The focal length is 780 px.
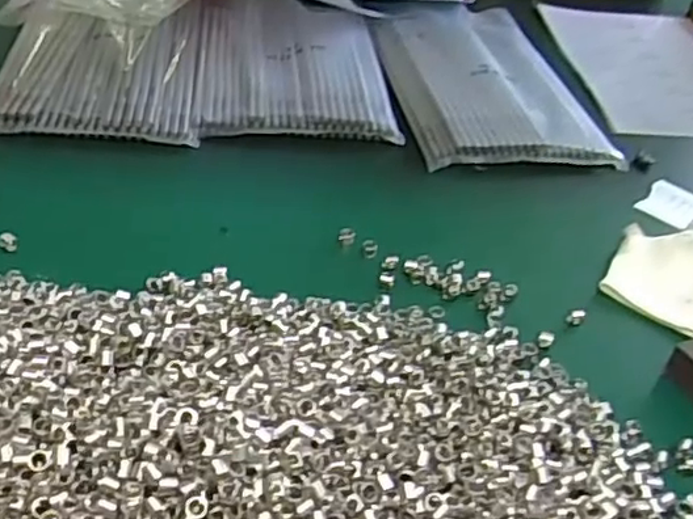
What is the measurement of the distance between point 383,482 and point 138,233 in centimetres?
28.1

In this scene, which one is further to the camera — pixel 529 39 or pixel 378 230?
pixel 529 39

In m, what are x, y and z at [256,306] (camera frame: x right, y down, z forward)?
(-0.058, 0.030, 0.506)

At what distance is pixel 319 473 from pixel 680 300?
32.7 cm

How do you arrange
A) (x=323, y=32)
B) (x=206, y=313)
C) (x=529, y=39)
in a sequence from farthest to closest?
(x=529, y=39) > (x=323, y=32) > (x=206, y=313)

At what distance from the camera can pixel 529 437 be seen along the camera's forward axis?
438 mm

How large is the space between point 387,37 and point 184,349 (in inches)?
20.14

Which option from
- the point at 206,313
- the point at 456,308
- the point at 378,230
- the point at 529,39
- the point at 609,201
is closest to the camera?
the point at 206,313

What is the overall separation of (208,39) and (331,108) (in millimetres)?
187

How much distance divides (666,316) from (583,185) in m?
0.18

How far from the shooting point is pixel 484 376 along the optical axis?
467 mm

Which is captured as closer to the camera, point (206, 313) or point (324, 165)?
point (206, 313)

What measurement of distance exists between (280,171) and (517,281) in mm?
223

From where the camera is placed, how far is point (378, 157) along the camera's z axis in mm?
699

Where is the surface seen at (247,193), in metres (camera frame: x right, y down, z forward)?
(-0.080, -0.054, 0.631)

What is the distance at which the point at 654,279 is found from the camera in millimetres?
590

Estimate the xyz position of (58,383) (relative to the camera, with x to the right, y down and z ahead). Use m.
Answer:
(-0.158, 0.068, 0.424)

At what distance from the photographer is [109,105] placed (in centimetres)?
68.0

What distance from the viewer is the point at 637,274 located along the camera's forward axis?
591 millimetres

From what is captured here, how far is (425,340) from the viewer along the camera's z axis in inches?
19.77

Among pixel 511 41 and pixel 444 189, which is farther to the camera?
pixel 511 41

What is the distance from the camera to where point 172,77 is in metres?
0.73

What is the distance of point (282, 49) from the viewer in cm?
80.1
